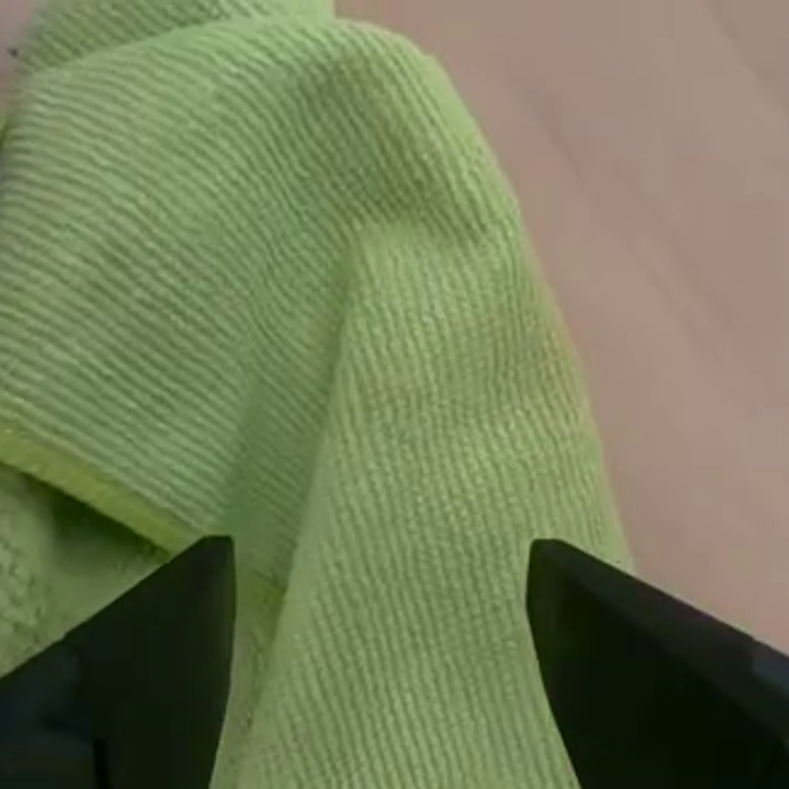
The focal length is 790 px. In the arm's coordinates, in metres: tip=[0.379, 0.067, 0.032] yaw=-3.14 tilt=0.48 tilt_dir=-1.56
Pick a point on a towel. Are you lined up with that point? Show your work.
Towel: at (375, 525)
Where the gripper would land: (389, 568)
Offset right in the image ≈ -0.003 m
Offset up in the image ≈ 0.007 m
Image right, in the arm's axes = (cos(yaw), sin(yaw)) = (cos(-3.14), sin(-3.14)) = (-1.000, -0.002)
Image up, in the arm's axes = (-sin(yaw), cos(yaw)) = (0.002, -1.000)
Move = offset right · image right + offset up · image up = -0.003 · (-1.000, -0.002) + 0.007 · (0.002, -1.000) = (0.003, -0.007) m
Goal = tip + move = (0.379, 0.067) + (0.003, -0.007) = (0.382, 0.060) m
Length of the move = √(0.003² + (-0.007)²) = 0.008 m
Lined up (within 0.02 m)? 0.008 < 0.02, so yes
